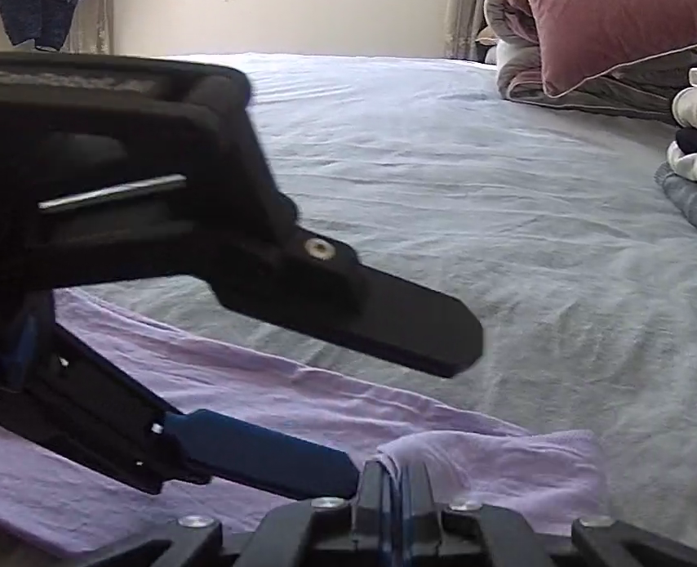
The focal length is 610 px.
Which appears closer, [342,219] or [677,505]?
[677,505]

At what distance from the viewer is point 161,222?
0.104 meters

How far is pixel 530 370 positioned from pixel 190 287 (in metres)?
0.196

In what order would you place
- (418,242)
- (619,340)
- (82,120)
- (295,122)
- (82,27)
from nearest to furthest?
(82,120) → (619,340) → (418,242) → (295,122) → (82,27)

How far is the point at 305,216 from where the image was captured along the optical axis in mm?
459

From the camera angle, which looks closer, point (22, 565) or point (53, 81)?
point (53, 81)

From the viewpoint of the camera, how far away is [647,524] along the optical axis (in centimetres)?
18.3

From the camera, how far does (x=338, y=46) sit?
2.587 meters

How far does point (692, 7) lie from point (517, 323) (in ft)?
2.371

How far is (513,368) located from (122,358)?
18.7cm

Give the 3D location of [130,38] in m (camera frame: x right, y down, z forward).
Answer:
(-1.065, -1.189, 2.648)

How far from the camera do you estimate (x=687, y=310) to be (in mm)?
337

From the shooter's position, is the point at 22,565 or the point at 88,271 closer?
the point at 88,271

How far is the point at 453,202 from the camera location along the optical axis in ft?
1.686

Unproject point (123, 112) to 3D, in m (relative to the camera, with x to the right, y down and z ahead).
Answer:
(-0.035, -0.027, 0.087)

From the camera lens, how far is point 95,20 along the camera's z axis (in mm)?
2537

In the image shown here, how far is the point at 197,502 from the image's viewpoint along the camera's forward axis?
0.196 meters

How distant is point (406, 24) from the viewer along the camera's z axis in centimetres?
251.0

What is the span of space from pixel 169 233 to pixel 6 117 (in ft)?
0.117

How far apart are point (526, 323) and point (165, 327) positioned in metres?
0.190

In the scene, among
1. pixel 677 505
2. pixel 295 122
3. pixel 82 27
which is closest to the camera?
pixel 677 505

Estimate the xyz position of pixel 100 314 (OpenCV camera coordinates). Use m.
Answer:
(-0.134, 0.015, 0.310)

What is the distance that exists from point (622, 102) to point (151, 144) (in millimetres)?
1114
